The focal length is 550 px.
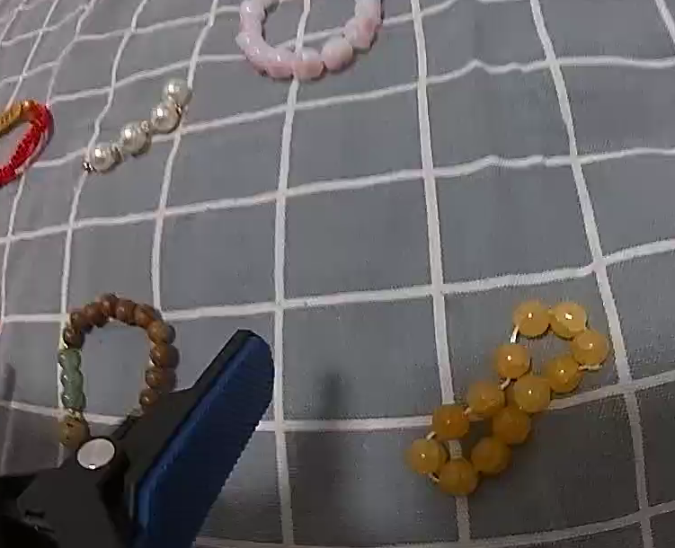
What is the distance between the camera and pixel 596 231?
14.5cm

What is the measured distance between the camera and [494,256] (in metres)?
0.152

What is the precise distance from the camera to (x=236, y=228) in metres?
0.184

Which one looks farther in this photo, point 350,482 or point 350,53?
point 350,53

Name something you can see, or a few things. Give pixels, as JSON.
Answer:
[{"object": "yellow bead bracelet", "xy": [515, 396]}]

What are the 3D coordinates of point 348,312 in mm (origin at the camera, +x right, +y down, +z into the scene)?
(3, 11, 162)

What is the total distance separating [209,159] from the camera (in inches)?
7.83

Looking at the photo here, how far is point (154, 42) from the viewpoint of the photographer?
24.1 cm

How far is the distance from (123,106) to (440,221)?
6.16 inches

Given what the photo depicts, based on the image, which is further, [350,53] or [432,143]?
[350,53]

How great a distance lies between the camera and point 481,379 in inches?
5.64

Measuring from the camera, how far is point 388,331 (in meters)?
0.156

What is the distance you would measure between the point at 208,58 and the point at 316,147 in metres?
0.079

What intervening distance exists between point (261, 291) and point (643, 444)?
0.390 feet

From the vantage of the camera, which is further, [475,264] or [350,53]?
[350,53]

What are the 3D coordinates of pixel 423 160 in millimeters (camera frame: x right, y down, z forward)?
(27, -35, 169)

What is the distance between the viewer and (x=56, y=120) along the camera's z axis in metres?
0.245

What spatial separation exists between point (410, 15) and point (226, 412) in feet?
0.524
